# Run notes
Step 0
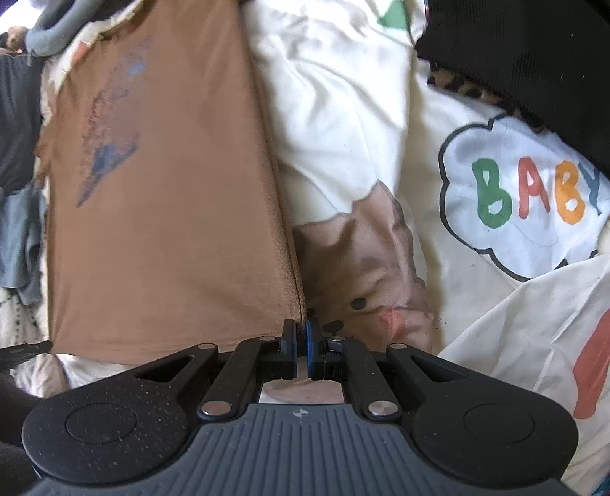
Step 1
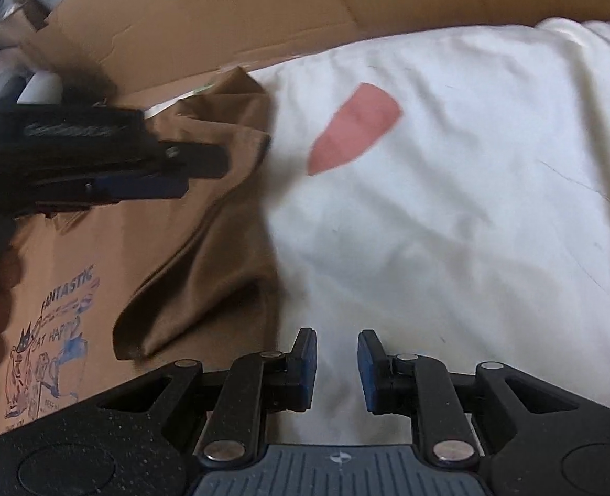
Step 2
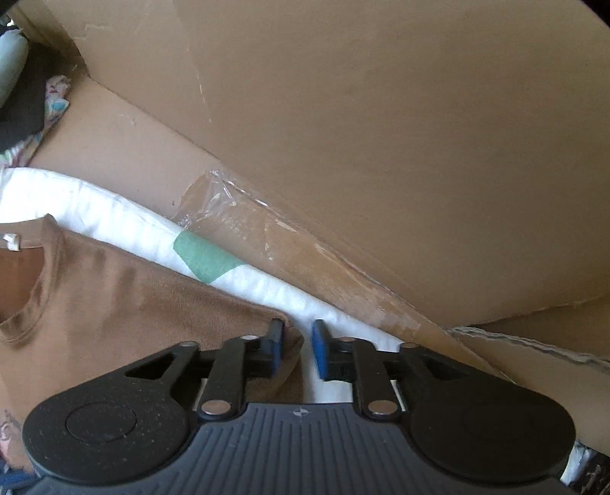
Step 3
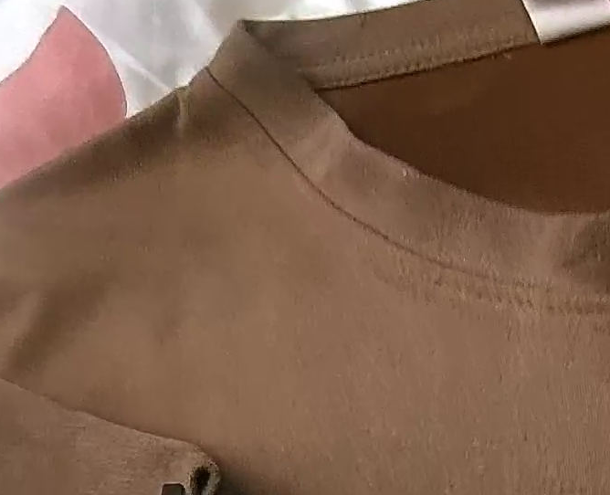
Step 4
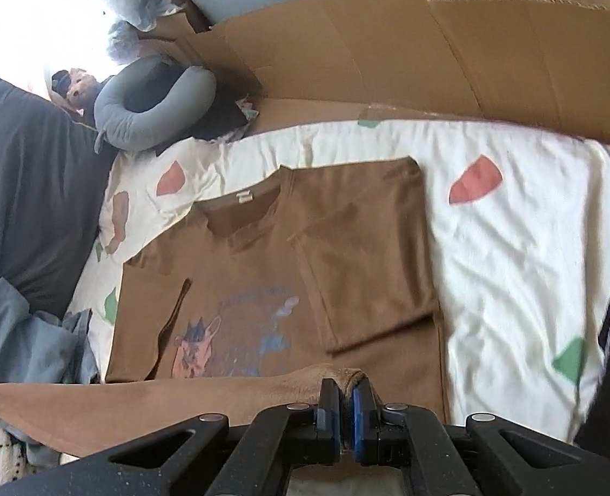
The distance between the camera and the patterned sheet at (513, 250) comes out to 38cm.
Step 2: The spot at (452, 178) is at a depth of 8cm.
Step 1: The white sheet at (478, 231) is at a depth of 17cm.
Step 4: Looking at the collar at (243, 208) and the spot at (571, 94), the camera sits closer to the spot at (571, 94).
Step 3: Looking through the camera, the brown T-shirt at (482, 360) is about 14cm away.
